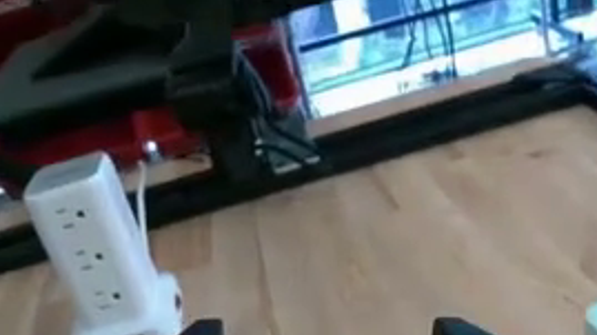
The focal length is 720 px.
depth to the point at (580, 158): 663mm
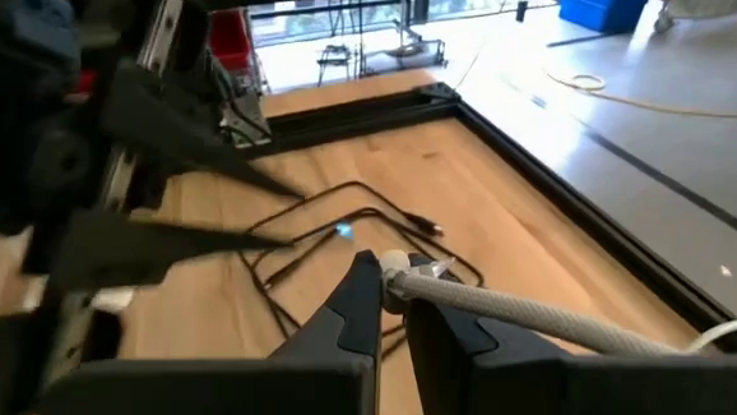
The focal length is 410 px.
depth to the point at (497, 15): 3716mm
